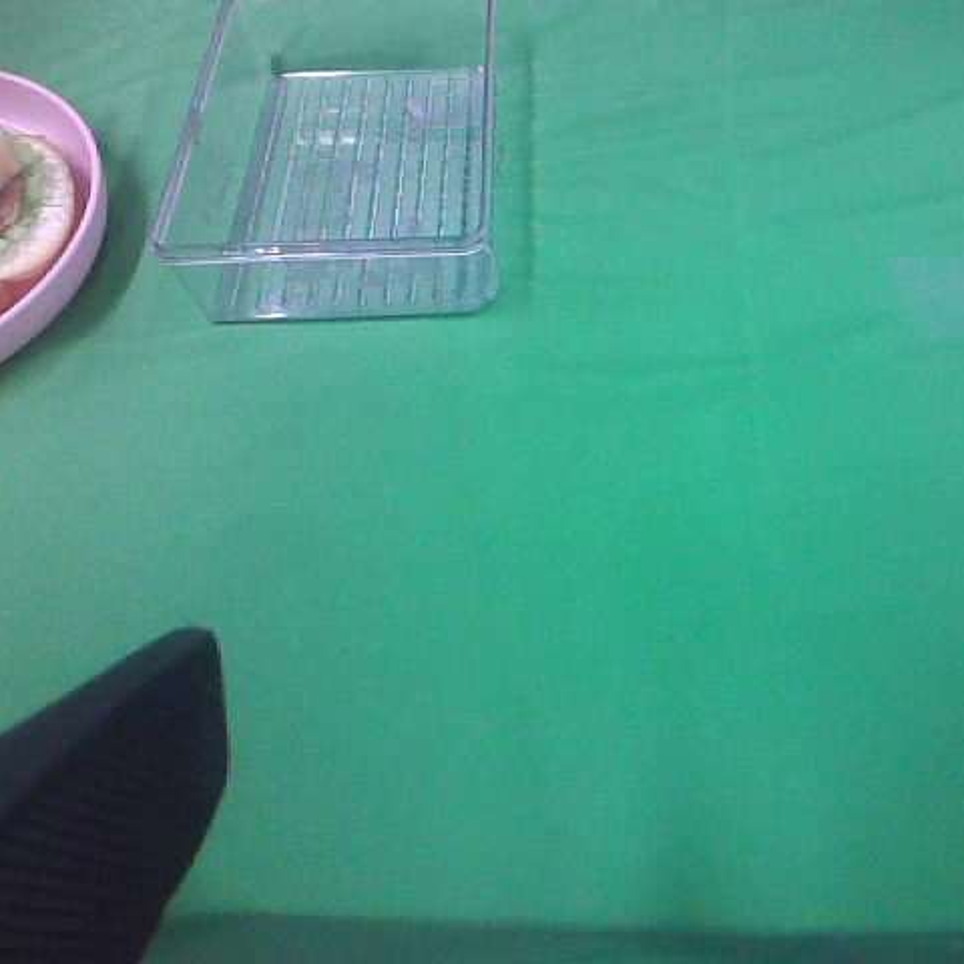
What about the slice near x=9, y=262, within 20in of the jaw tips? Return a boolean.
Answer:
True
